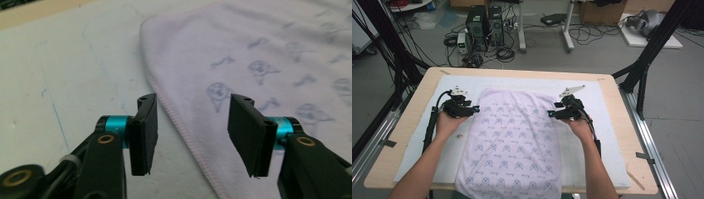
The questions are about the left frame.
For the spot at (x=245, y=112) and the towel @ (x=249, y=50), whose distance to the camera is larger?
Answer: the towel @ (x=249, y=50)
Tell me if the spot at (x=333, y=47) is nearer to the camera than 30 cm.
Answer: yes
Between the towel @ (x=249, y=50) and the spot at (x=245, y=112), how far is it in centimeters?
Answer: 13.4 cm
